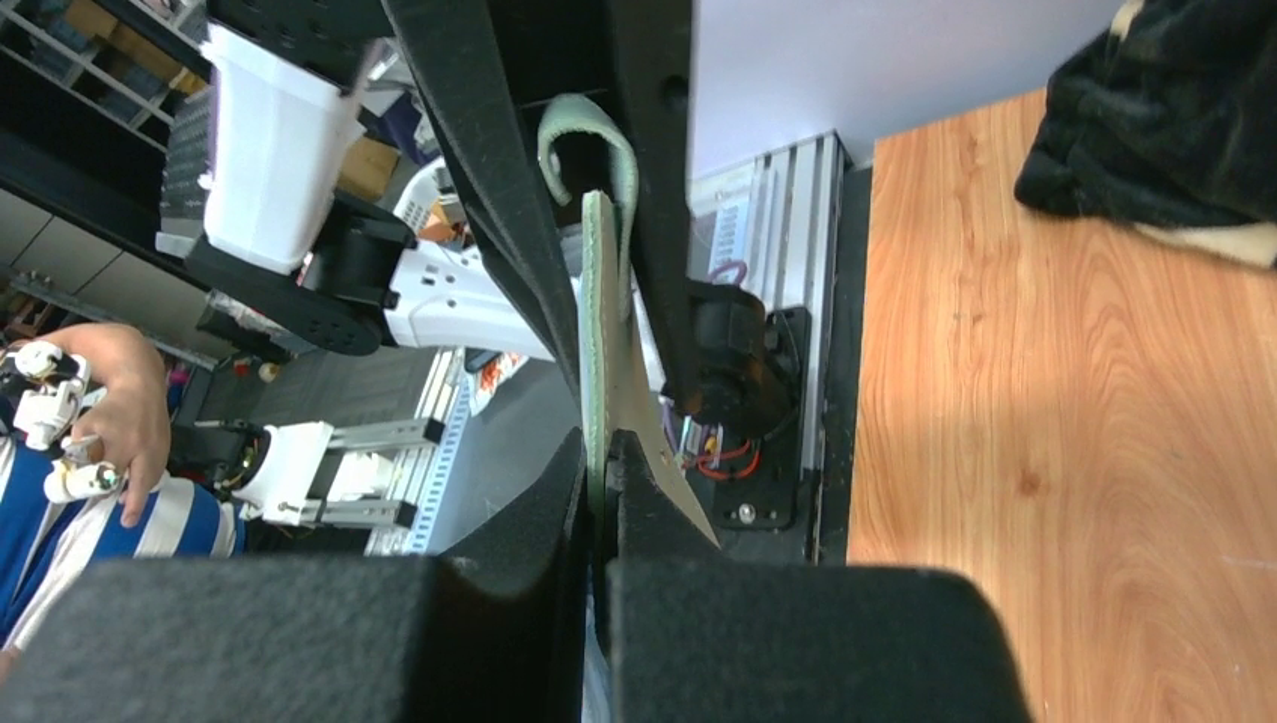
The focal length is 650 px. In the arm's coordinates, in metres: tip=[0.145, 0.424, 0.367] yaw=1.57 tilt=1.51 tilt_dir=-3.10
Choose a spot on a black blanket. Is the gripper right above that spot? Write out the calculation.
Black blanket: at (1155, 146)
Going straight down, the gripper lands at: (947, 676)
Offset right in the image: about 0.207 m
Offset up in the image: about 0.256 m
Image right, in the arm's axes = (cos(yaw), sin(yaw)) = (cos(1.57), sin(1.57)) = (0.001, 1.000)
Image up, in the arm's axes = (-sin(yaw), cos(yaw)) = (-1.000, 0.001)
Move = offset right * image right + offset up * image up = 0.207 * (0.001, 1.000) + 0.256 * (-1.000, 0.001) = (-0.256, 0.207) m
Goal = tip + move = (0.145, 0.424) + (-0.256, 0.207) = (-0.111, 0.631) m
Length of the move = sqrt((-0.256)^2 + 0.207^2) = 0.329 m
Lined up (within 0.02 m)? 0.329 >= 0.02, so no
